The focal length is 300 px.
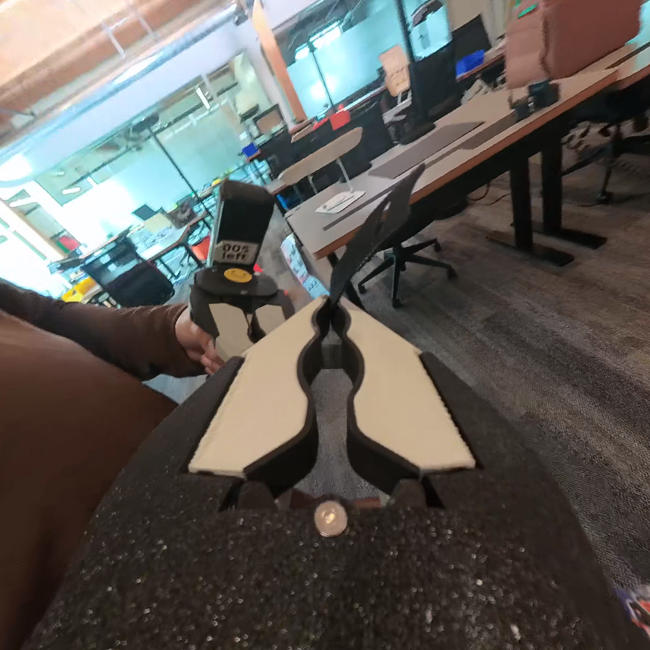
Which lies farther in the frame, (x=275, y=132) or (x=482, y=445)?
(x=275, y=132)

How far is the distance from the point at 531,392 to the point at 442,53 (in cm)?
282.4

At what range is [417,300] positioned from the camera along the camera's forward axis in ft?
6.029

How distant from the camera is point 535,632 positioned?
38 mm

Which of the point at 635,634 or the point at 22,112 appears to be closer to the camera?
the point at 635,634

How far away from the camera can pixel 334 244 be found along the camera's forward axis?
41.32 inches

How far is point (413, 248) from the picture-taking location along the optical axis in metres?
2.013

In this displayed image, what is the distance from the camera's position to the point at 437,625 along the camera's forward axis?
1.55 inches

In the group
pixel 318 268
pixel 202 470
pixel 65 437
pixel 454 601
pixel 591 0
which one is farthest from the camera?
pixel 318 268

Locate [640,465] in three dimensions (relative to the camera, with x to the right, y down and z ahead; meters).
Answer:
(0.919, 0.409, 0.826)

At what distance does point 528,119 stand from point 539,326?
82.0 centimetres

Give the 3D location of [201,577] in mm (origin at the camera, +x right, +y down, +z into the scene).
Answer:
(-18, 38, 45)

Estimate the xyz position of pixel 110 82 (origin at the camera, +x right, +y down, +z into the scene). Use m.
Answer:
(-3.180, -3.618, 4.564)

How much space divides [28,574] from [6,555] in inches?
0.62

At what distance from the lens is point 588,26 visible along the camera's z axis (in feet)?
3.810

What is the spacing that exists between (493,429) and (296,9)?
22.632ft

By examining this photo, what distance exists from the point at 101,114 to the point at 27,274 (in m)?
2.915

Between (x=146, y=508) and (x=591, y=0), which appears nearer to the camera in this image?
(x=146, y=508)

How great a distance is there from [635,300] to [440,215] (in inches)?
60.25

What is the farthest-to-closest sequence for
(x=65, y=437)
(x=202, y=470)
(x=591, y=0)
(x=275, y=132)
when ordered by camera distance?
1. (x=275, y=132)
2. (x=591, y=0)
3. (x=65, y=437)
4. (x=202, y=470)

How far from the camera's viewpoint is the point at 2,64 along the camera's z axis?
159.46 inches

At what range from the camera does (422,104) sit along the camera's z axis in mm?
2168

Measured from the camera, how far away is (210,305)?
24.5cm
